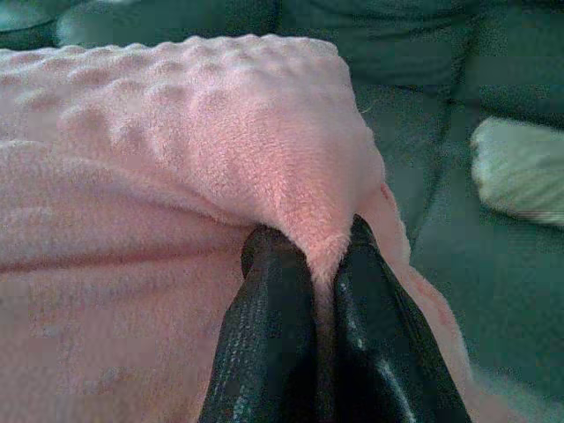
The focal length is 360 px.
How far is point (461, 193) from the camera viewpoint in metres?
0.636

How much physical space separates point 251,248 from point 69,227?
0.142 feet

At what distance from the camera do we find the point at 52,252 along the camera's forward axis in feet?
0.267

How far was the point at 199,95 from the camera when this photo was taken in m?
0.104

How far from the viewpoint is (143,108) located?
0.342ft

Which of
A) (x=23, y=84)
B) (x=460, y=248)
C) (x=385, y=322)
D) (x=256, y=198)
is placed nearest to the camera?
(x=385, y=322)

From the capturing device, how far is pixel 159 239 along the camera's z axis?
9.1 centimetres

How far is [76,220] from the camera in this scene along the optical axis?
8.5 centimetres

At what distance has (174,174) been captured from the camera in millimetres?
91

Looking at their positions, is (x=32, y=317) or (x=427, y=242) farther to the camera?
(x=427, y=242)

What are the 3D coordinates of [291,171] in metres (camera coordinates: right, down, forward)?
(0.002, -0.009, 0.078)

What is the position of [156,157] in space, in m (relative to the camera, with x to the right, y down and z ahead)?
(-0.032, -0.014, 0.093)

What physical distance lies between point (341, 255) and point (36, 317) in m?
0.065

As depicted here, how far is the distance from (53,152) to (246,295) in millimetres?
66

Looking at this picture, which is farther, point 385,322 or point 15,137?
point 15,137

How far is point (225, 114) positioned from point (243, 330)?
57 millimetres

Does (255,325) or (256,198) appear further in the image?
(256,198)

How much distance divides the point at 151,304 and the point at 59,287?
0.020 meters

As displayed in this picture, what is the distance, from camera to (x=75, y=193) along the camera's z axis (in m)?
0.087

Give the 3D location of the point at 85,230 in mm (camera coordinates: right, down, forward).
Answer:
(-46, 5, 85)

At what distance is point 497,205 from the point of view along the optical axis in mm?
583

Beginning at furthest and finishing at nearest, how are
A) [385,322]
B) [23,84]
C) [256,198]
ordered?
1. [23,84]
2. [256,198]
3. [385,322]

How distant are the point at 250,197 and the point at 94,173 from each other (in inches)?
1.60
